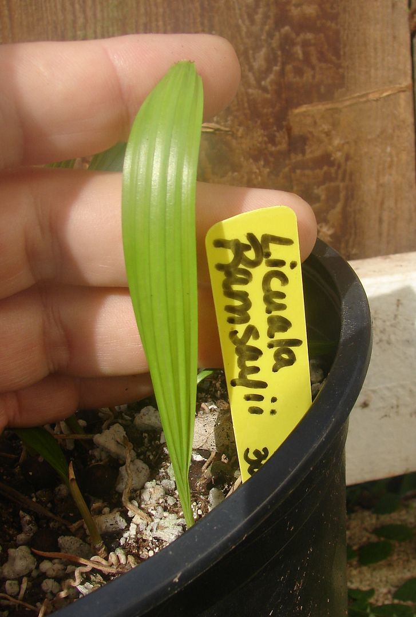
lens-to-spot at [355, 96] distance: 23.1 cm
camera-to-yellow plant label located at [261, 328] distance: 14.9 cm
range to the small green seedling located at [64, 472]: 16.3 cm
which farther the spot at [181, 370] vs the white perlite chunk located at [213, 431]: the white perlite chunk located at [213, 431]
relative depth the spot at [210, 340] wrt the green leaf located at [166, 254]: 3.5 cm
